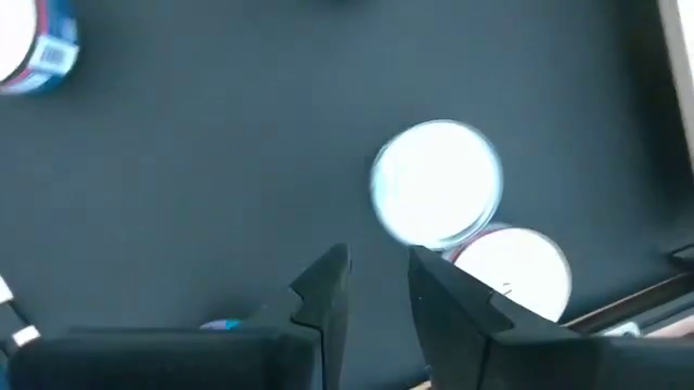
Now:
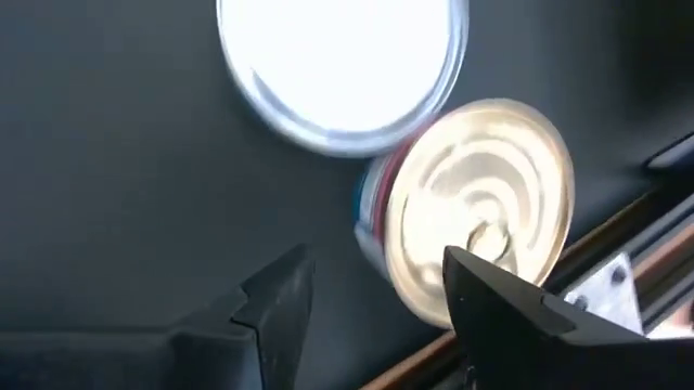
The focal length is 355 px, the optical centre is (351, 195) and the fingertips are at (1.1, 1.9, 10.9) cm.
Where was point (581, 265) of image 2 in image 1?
[598, 326]
